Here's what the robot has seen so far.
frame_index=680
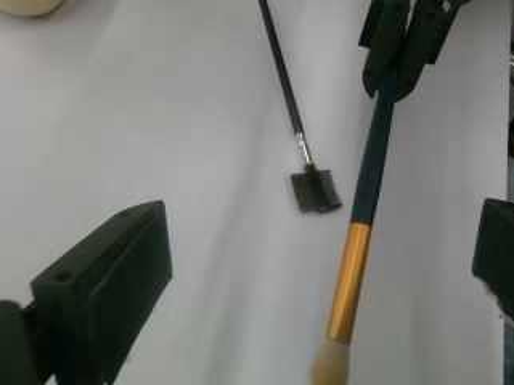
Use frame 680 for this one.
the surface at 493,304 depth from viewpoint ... 18.0 cm
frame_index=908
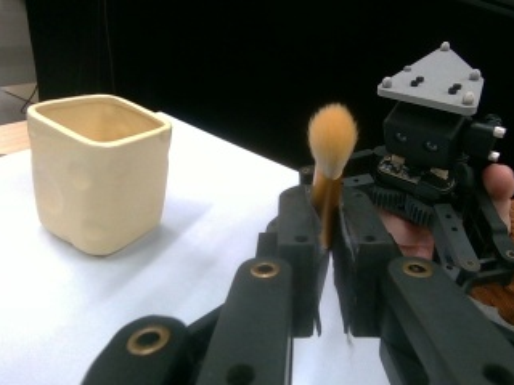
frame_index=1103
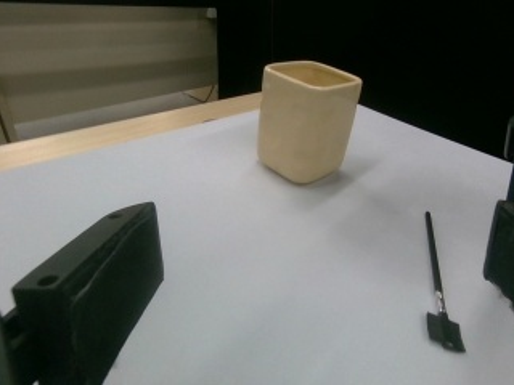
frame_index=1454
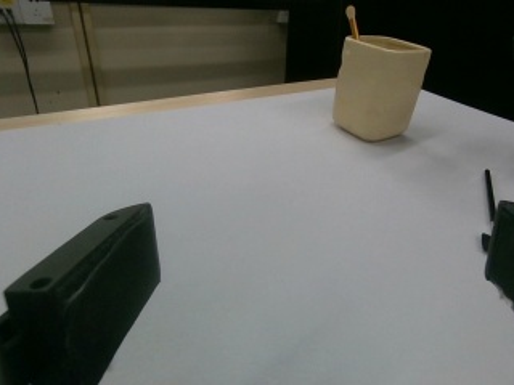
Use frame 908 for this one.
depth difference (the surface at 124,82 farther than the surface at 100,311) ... 89.6 cm
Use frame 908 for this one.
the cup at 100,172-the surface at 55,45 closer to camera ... The cup at 100,172
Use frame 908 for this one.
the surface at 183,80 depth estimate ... 105.3 cm
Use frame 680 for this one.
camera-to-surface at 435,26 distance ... 12.8 cm
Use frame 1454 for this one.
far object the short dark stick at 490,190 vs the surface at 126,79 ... The surface at 126,79
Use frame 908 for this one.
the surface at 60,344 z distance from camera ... 23.8 cm
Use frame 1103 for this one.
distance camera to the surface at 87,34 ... 133.5 cm
